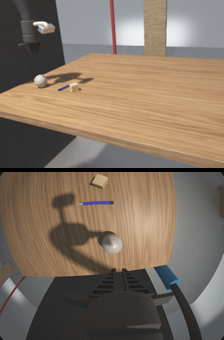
- How far back from the lens is the block at (100,181)?
- 150 millimeters
- Is point (79,291) located more distant from the camera compared to the ball at (112,243)? (yes/no)
- yes
- Estimate the true distance between the pen at (96,203) and point (194,228).
- 1720 millimeters
- Looking at this photo, would you say point (194,228) is nearer to the camera than the pen at (96,203)? (yes/no)
- no
- Does the gap between the lens and point (32,212) exceed 400 millimeters? (yes/no)
- no
- Is point (197,246) in front of point (162,193), as seen from the camera? (yes/no)
- no
